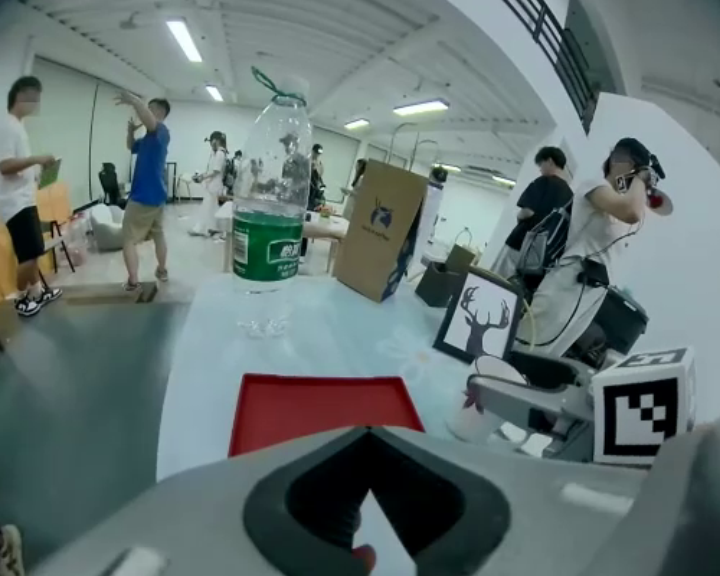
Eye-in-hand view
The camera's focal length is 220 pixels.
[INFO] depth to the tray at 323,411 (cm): 21.0
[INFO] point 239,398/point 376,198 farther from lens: point 376,198
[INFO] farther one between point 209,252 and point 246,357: point 209,252
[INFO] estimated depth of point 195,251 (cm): 239.0
